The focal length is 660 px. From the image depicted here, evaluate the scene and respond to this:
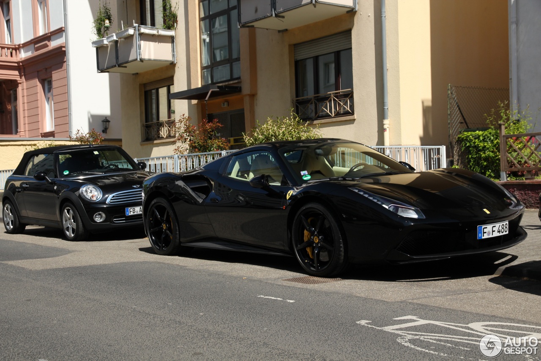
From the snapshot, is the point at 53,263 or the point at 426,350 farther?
the point at 53,263

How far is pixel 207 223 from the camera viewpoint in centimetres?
809

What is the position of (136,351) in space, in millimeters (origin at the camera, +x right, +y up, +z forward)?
(-874, -1115, 4320)

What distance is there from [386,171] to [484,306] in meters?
2.48

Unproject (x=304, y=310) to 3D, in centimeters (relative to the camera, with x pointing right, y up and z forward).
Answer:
(27, -104, 532)

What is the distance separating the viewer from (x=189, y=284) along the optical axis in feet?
21.7

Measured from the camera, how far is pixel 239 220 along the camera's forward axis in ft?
24.8

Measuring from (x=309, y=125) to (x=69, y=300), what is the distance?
39.8ft

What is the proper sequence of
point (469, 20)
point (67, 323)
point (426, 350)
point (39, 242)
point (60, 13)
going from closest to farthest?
point (426, 350) < point (67, 323) < point (39, 242) < point (469, 20) < point (60, 13)

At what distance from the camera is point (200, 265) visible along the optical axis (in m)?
7.99

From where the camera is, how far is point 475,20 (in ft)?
56.2

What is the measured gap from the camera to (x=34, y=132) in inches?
1233

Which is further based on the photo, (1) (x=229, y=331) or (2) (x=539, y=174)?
(2) (x=539, y=174)

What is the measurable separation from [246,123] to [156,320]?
14704mm

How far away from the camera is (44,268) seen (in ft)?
26.3

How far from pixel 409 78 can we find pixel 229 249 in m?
9.36

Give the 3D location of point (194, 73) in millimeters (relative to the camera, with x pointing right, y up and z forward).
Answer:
(-2486, 3518, 21734)

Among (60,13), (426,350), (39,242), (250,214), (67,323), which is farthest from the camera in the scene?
(60,13)

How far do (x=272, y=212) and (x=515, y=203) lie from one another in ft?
8.10

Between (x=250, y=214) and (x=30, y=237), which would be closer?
(x=250, y=214)

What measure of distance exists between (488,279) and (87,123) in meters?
25.1

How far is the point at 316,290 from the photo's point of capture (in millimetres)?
6078

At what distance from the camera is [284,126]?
15078mm
